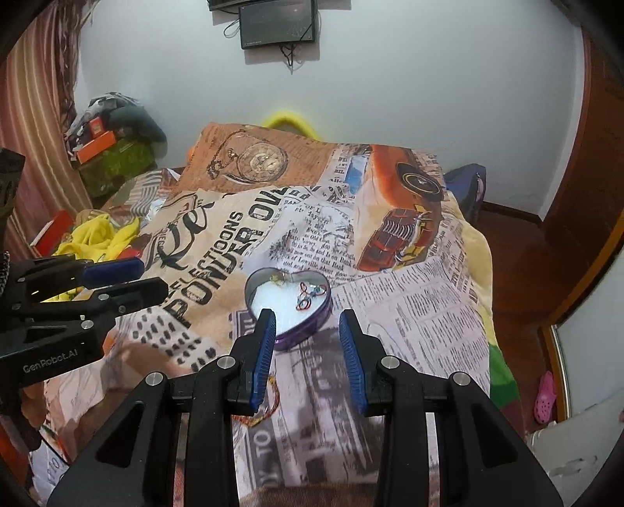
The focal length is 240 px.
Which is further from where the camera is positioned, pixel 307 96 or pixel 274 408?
pixel 307 96

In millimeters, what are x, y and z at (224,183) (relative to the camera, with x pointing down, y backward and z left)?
(-175, -526, 186)

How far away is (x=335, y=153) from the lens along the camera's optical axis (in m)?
0.727

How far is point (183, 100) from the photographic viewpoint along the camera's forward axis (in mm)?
1163

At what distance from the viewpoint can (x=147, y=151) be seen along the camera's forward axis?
1.358 m

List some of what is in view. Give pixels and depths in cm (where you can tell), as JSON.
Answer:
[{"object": "heart-shaped jewelry box", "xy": [307, 328], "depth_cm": 25.2}, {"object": "dark wall-mounted screen", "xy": [277, 23]}, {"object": "thin braided bracelet", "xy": [269, 410]}]

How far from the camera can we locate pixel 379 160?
0.637 metres

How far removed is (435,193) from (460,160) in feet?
3.361

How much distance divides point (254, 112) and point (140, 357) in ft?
4.652

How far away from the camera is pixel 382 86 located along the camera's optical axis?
1.009 m

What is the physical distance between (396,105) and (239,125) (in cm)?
93.8

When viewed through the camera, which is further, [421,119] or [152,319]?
[421,119]

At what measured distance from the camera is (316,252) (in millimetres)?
342

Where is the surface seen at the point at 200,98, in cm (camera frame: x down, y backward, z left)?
(-99.7, -116.0, 64.6)

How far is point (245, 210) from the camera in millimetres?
388

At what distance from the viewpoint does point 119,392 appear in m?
0.158

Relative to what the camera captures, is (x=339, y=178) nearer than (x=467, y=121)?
Yes

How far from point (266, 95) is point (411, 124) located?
0.849m
